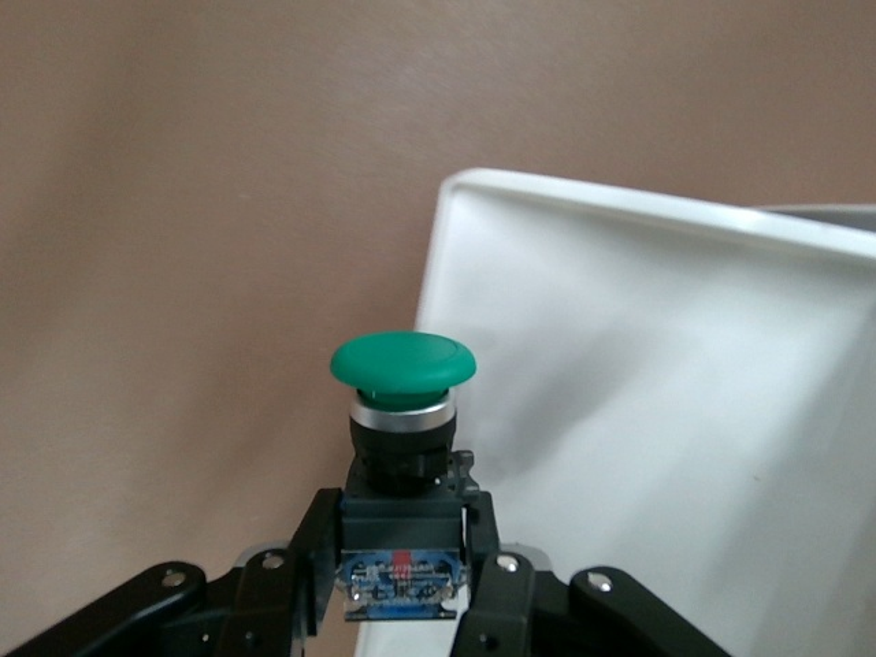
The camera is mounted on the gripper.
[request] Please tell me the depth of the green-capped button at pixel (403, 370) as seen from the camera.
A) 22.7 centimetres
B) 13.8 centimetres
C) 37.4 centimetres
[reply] B
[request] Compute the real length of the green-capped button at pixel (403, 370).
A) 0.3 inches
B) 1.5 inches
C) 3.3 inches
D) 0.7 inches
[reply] B
